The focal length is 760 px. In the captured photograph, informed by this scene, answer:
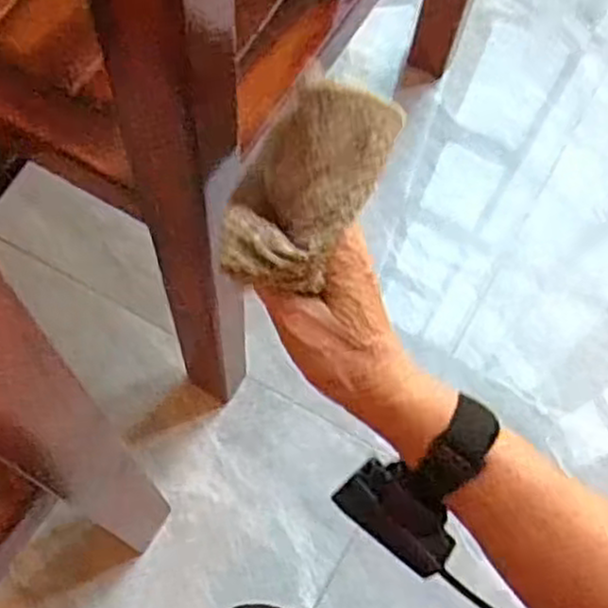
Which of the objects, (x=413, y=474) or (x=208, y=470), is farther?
(x=208, y=470)

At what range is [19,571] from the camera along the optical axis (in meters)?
0.789

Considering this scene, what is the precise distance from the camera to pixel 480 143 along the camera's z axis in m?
1.123

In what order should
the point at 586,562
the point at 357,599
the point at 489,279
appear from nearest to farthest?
the point at 586,562 → the point at 357,599 → the point at 489,279

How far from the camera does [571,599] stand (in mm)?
384

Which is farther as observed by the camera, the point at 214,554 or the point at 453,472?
the point at 214,554

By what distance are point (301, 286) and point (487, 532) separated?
16.3 centimetres

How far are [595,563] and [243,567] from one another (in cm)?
51.6

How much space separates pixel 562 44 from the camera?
1.173 m

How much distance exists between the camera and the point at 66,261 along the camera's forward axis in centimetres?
97.3

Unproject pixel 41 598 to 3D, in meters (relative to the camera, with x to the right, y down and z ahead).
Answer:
(-0.286, 0.320, 0.782)

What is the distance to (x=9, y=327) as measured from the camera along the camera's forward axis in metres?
0.314

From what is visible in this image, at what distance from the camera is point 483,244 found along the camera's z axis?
1.043 m

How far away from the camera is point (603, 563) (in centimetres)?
37.3

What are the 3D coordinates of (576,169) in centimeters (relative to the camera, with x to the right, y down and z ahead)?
(37.5, -18.2, 111.0)

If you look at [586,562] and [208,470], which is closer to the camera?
[586,562]

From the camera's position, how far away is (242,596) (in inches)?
31.66

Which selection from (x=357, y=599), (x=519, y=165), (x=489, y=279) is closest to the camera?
(x=357, y=599)

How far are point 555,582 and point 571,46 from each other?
97.4cm

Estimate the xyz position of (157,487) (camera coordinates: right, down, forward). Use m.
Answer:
(-0.167, 0.209, 0.838)

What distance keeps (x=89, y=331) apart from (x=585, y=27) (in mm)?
843

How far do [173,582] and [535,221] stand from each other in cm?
67.4

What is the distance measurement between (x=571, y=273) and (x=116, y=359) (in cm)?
59.0
